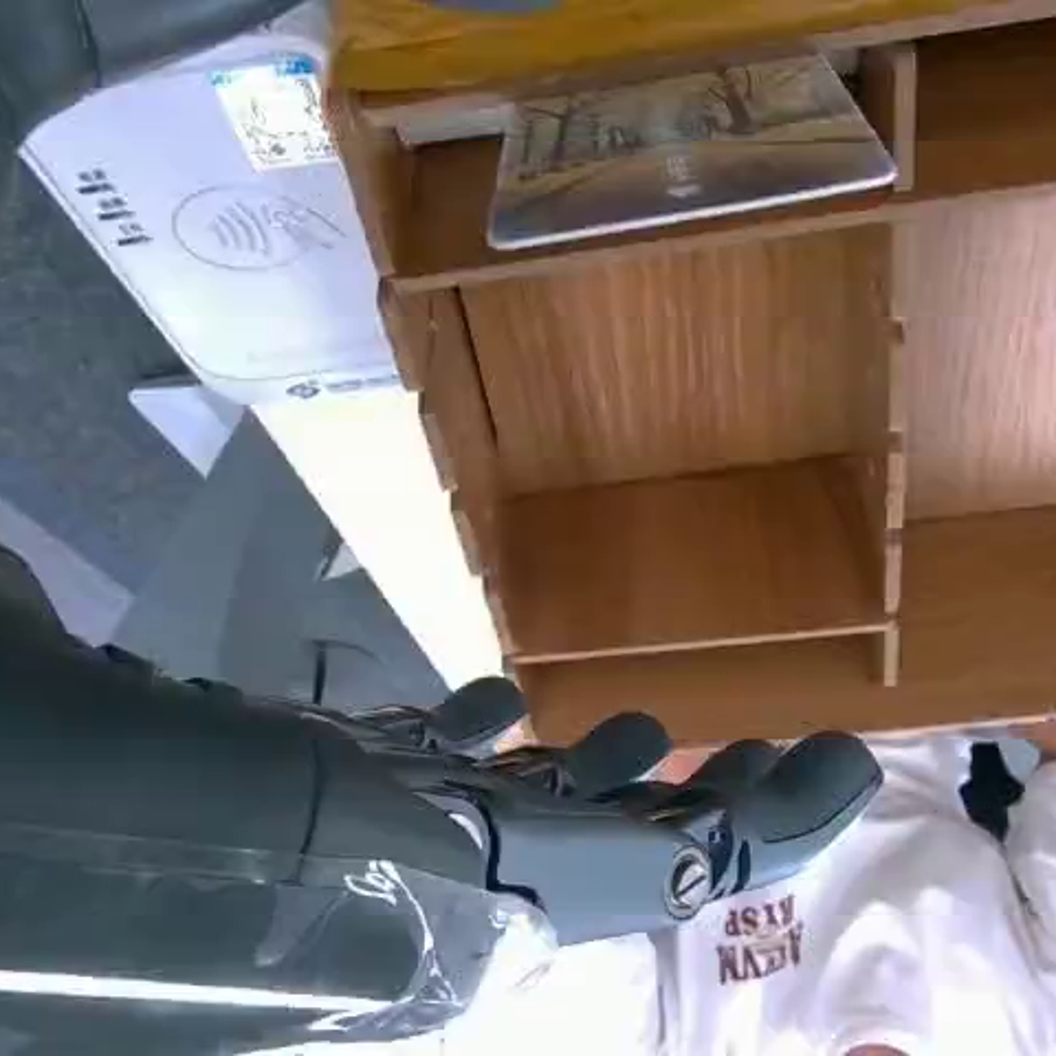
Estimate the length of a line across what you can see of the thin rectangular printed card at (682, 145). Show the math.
Actual size ≈ 5.3 cm
Opposite edges: (498, 178), (862, 114)
Apparent size = sqrt((862 - 498)^2 + (178 - 114)^2) = 370 px
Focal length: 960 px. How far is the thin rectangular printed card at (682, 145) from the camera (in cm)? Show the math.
Distance = focal length * actual size / apparent size = 960 * 5.3 / 370 = 13.8 cm
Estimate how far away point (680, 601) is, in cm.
24.6
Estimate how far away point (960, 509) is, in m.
0.273
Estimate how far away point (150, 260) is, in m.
0.240
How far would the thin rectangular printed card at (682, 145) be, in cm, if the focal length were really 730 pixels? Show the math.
Distance = focal length * actual size / apparent size = 730 * 5.3 / 370 = 10.5 cm
